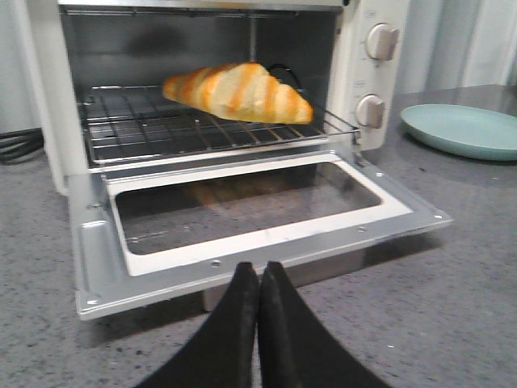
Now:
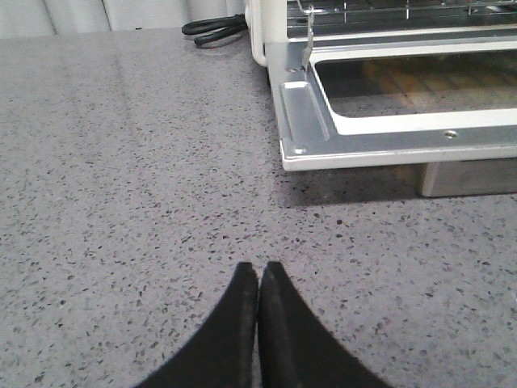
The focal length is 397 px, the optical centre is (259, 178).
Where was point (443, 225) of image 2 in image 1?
hidden
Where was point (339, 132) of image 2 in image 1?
[130, 274]
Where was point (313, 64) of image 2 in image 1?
[113, 197]
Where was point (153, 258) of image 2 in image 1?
out of view
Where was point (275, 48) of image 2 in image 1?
[76, 182]
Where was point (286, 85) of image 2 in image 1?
[84, 226]
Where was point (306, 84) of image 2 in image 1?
[104, 223]
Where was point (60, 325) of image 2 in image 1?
out of view
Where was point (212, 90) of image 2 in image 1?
[18, 218]
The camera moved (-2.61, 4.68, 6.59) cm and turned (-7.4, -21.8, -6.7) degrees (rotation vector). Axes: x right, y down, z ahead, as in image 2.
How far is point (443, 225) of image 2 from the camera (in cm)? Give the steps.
Match in image 1: hidden, so can't triangulate
Depth by eye ≈ 19.6 cm
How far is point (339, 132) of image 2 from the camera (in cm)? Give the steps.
Match in image 1: (130, 274)
Lens distortion: small
With the camera's turn undone = (130, 274) rotated by (7.4, 21.8, 6.7) degrees = (280, 211)
Shift in y = 211 − 132 = 79 px
Pixels from centre = 211 − 178 = 33 px
Depth = (focal length × move down − pixels from centre × move ahead) ÷ shift = (397 × 4.68 − 33 × 6.59) ÷ 79 = (1857.96 − 217.47) ÷ 79 = 1640.49 ÷ 79 = 20.8 cm
